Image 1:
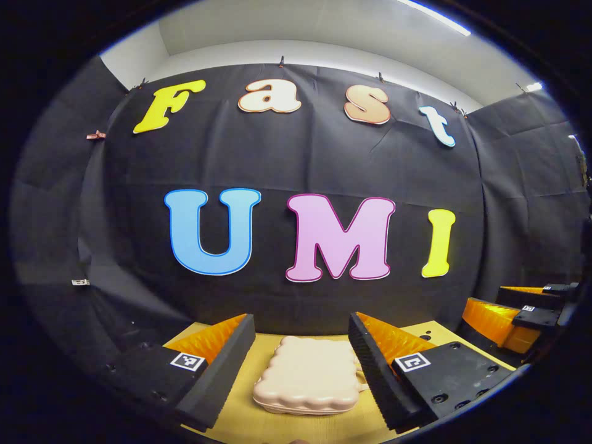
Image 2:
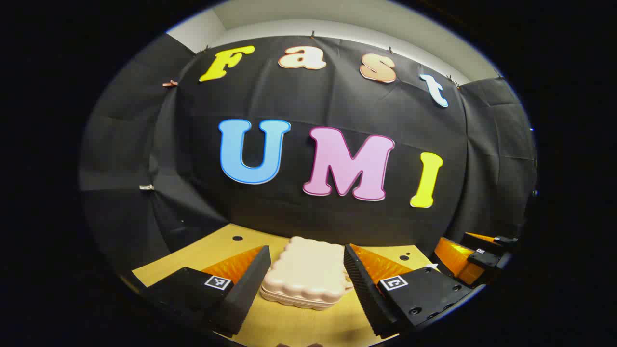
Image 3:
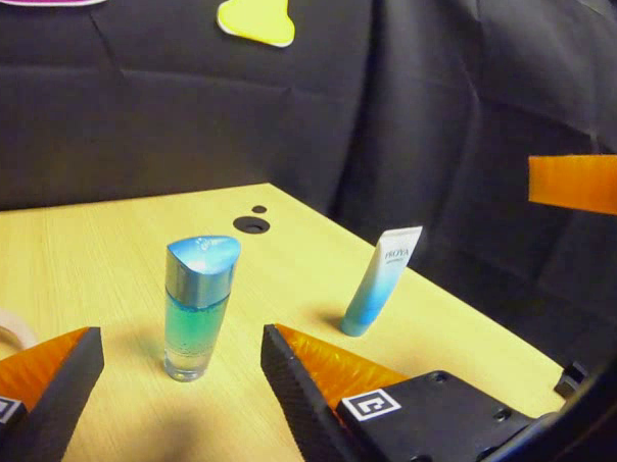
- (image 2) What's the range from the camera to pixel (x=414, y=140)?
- Somewhere near 61.1 cm.
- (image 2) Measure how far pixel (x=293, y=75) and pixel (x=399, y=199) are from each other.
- approx 80.9 cm
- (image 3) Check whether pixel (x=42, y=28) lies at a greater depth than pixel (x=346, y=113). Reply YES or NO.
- NO
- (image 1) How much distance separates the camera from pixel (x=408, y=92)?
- Roughly 67.8 cm from the viewpoint.
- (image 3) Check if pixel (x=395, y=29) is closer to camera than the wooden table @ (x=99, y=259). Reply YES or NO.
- NO
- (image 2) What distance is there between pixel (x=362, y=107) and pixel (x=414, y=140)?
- It comes to 31.3 cm.
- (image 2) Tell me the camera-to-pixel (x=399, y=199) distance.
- It's 63.5 cm away.
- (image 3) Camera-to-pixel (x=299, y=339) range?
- Approximately 13.5 cm.
